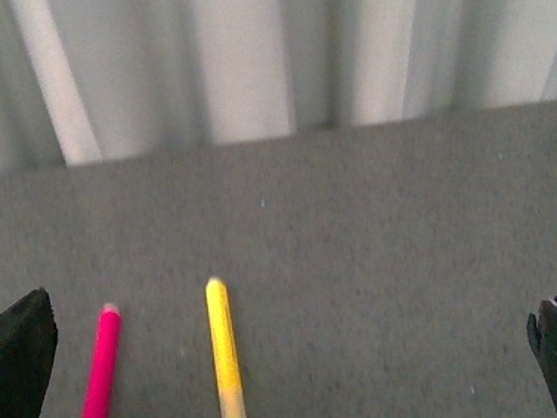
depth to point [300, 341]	428 mm
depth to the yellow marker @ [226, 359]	404 mm
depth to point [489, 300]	451 mm
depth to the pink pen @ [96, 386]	396 mm
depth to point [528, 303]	449 mm
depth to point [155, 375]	409 mm
